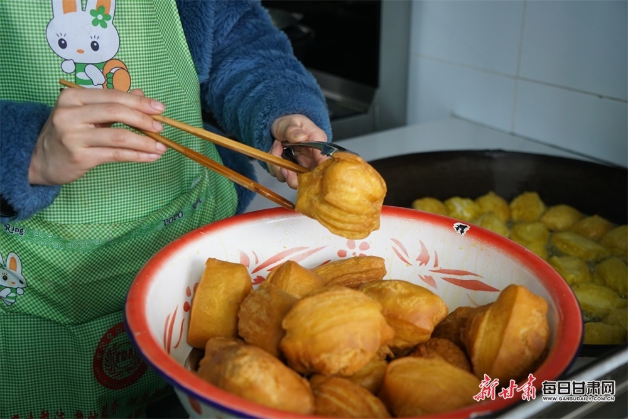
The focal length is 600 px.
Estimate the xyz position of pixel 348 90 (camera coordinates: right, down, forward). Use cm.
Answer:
(10, -34, 171)

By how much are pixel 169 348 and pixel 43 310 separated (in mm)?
418

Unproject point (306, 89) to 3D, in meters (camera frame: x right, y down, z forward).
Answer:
(-0.01, -0.19, 0.98)

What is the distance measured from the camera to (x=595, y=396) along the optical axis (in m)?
0.43

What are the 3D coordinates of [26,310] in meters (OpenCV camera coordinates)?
(-0.41, 0.14, 0.86)

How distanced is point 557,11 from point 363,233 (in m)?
0.94

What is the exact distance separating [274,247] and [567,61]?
0.93 metres

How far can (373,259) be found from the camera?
653mm

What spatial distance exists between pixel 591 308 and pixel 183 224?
0.65 metres

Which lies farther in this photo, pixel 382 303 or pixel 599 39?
pixel 599 39

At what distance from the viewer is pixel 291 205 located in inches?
26.8

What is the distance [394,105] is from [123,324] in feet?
3.49

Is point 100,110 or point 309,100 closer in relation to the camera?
point 100,110

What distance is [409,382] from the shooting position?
1.54 ft

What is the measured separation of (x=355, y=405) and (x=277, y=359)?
0.24 ft

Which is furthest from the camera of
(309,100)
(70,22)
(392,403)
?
(309,100)

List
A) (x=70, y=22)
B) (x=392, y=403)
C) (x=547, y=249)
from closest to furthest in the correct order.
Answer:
(x=392, y=403) → (x=70, y=22) → (x=547, y=249)

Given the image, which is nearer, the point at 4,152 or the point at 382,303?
the point at 382,303

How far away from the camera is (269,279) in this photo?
1.98 feet

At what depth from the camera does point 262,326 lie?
1.70ft

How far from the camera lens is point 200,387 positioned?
1.34 ft

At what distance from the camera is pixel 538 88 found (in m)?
1.38

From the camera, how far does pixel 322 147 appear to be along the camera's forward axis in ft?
2.15
